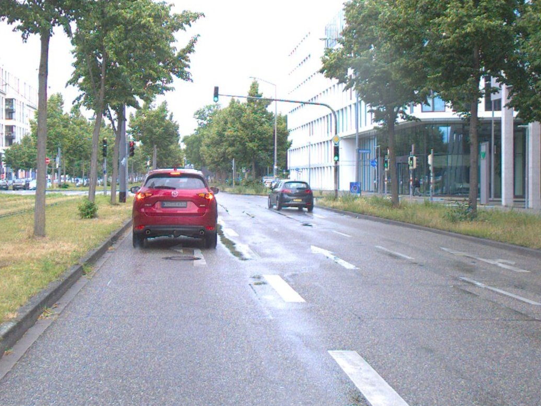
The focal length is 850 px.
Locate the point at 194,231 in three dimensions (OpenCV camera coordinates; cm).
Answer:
(-154, 55, 1723)

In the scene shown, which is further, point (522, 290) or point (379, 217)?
point (379, 217)

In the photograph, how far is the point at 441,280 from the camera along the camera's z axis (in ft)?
43.7

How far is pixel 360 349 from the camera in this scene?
7777mm

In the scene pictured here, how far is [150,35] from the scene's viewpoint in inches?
997

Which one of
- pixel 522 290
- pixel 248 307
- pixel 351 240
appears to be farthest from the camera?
pixel 351 240

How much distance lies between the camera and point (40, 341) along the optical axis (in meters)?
7.71

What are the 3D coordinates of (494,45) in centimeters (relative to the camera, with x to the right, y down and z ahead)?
(697, -471, 2703)

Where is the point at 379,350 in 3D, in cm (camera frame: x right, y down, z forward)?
(97, 126, 775)

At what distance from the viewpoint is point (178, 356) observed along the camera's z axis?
722 cm

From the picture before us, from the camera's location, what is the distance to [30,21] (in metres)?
14.3

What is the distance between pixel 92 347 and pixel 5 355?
0.91 m

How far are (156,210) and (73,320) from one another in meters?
8.35

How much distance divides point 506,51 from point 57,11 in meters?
16.5

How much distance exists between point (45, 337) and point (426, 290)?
586cm

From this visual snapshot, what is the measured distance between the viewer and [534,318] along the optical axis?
9.88 m

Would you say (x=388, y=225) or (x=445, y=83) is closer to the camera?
(x=388, y=225)

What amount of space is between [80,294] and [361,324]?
12.6 feet

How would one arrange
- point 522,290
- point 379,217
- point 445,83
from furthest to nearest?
point 379,217, point 445,83, point 522,290

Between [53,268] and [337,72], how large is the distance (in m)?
25.9

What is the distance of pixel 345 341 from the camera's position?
809cm

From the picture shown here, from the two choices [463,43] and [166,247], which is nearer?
[166,247]

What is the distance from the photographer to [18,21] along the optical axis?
48.0 feet
